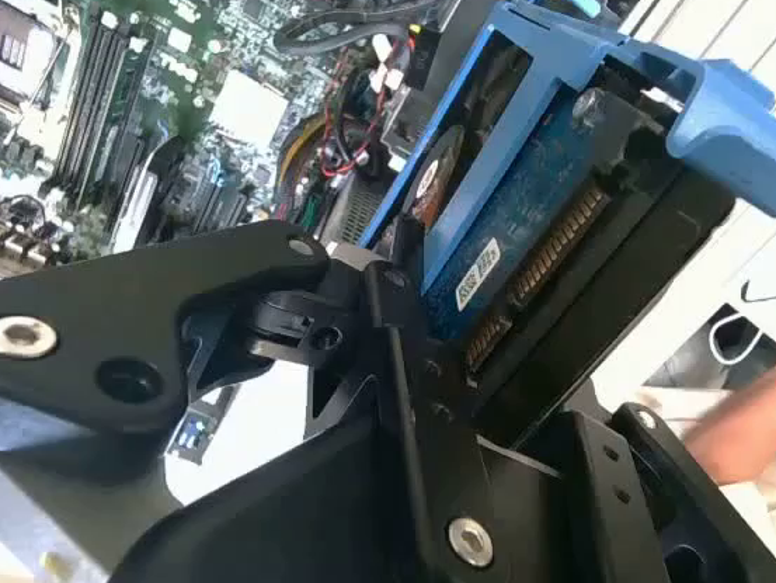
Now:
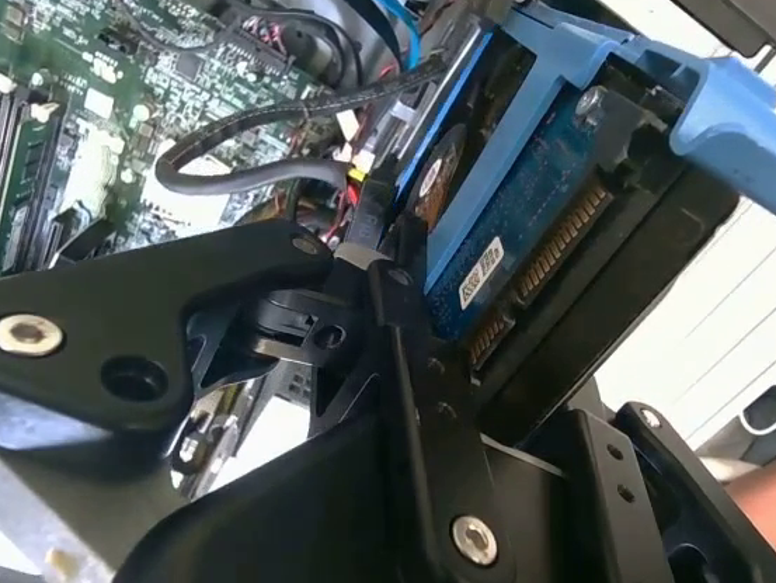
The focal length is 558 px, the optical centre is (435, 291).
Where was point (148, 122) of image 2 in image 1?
[218, 55]
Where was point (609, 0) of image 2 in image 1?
out of view
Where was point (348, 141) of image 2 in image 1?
[383, 62]
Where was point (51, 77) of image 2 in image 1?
[143, 18]
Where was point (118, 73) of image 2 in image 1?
[197, 15]
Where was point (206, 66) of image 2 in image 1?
[267, 9]
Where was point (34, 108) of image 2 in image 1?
[132, 41]
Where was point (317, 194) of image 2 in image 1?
[357, 108]
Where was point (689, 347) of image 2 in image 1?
hidden
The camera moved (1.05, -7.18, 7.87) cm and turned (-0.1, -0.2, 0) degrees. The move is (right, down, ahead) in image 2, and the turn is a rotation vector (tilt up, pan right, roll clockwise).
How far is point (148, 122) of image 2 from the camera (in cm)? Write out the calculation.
Match in image 1: (218, 55)
Lens distortion: small
With the camera's turn undone = (218, 55) rotated by (0.1, 0.2, 0) degrees = (220, 54)
Parallax in x = 220 - 148 = 72 px
Pixels from centre = 220 - 435 = -215 px
Depth = (focal length × move right - pixels from centre × move ahead) / parallax = (558 × 1.05 - (-215) × 7.87) / 72 = (585.9 - (-1692.05)) / 72 = 2277.95 / 72 = 31.6 cm
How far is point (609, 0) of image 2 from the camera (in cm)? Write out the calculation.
Match in image 1: out of view, so can't triangulate
Depth ≈ 14.9 cm
